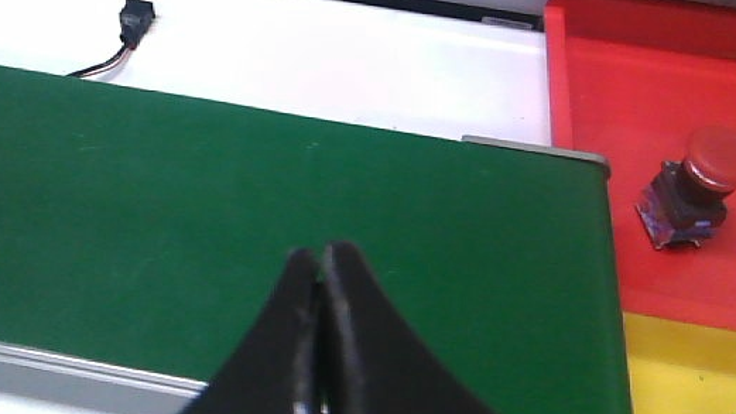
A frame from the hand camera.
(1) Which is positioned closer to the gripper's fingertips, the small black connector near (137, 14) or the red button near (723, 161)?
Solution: the red button
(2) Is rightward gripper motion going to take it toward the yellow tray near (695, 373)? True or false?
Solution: true
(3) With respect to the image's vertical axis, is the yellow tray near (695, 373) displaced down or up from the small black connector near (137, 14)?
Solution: down
